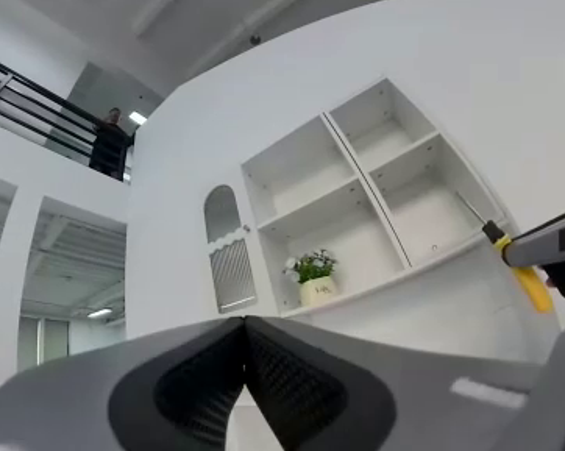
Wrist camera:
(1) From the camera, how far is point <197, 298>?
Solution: 121.5 centimetres
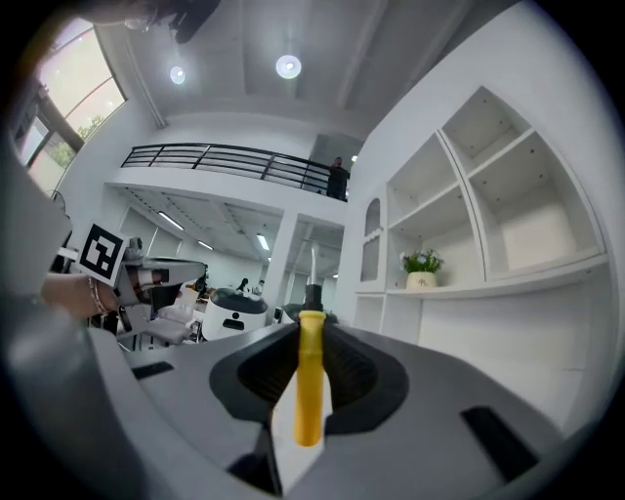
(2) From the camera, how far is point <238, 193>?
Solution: 210.2 centimetres
